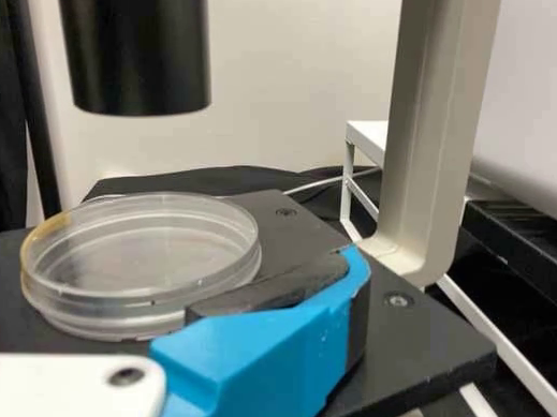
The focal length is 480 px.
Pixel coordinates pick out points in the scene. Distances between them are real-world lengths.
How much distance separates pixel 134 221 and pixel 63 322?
6.0cm

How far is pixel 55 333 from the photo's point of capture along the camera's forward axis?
0.171 m

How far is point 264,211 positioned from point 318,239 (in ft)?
0.132

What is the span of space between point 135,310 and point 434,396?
100mm

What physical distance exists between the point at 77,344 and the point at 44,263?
0.122 ft

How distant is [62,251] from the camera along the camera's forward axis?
0.193 meters

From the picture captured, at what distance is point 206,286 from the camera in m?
0.173

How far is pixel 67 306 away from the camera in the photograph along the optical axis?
0.545 ft

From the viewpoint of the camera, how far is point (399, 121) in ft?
0.723

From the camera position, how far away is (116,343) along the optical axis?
16.6cm

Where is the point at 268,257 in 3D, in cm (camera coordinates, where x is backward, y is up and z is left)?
(-21.5, -2.2, 0.4)

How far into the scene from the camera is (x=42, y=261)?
0.184 m

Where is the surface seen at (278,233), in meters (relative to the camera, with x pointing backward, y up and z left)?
(-0.236, -0.012, 0.000)

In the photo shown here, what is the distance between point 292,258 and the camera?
0.704ft

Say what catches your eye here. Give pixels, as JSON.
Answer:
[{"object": "clear petri dish", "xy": [142, 265]}]
